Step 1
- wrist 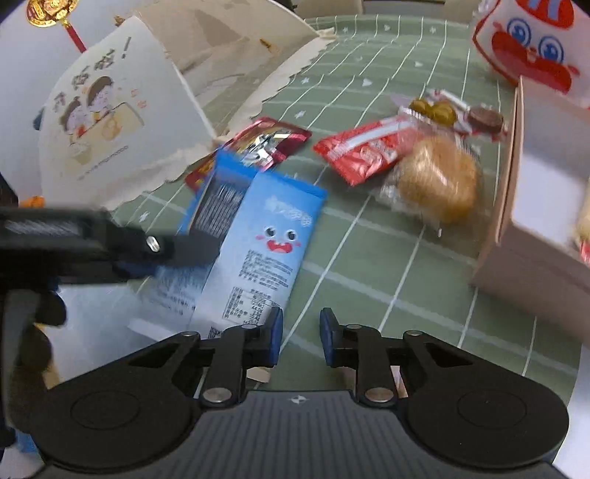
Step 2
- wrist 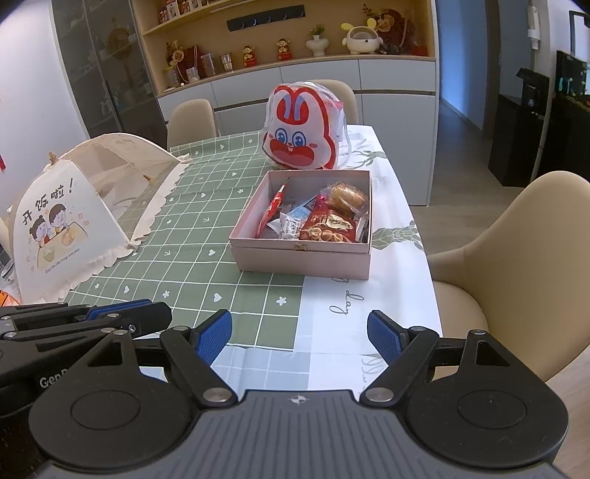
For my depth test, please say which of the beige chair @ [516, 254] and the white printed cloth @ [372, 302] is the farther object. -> beige chair
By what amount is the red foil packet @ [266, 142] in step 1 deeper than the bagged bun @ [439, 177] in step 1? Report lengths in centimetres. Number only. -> 12
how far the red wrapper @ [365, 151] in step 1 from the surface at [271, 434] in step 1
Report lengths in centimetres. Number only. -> 21
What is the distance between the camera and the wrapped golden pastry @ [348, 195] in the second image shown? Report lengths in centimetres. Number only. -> 43
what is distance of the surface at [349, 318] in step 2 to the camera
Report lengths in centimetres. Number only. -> 34
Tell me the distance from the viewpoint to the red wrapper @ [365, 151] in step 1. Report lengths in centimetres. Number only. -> 21
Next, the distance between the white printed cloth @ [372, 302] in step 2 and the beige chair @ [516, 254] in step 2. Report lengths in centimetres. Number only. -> 45
